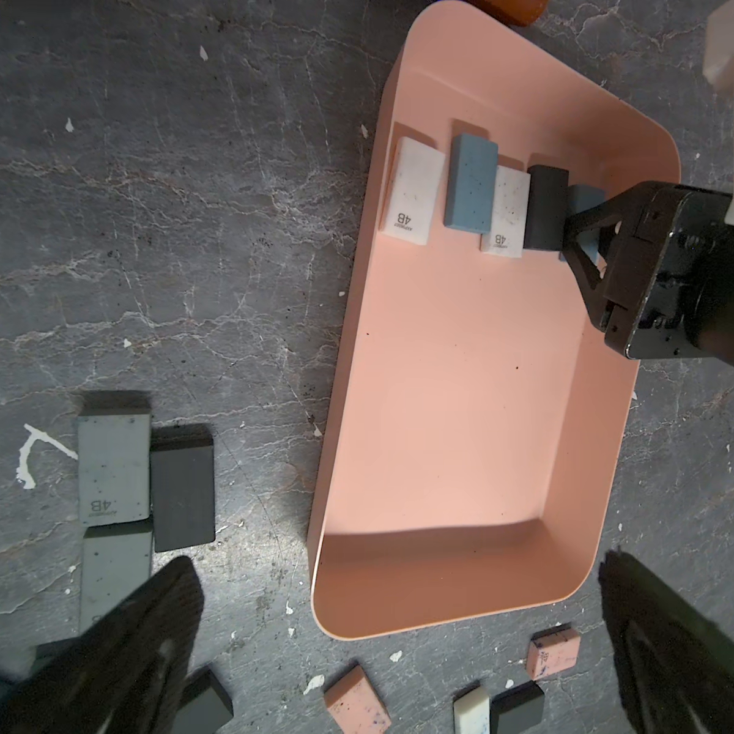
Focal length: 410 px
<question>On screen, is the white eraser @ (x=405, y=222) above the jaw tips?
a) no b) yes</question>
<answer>b)</answer>
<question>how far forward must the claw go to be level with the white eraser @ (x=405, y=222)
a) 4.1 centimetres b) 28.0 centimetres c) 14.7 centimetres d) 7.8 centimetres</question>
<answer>c)</answer>
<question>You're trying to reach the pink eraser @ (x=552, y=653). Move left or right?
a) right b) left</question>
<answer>a)</answer>
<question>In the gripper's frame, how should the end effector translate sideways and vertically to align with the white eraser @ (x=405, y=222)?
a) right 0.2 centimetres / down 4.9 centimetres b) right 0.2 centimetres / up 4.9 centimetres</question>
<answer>b)</answer>
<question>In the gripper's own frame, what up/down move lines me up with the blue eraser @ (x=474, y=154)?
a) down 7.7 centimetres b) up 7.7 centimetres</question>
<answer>b)</answer>
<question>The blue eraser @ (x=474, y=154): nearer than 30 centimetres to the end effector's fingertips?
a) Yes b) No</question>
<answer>a)</answer>
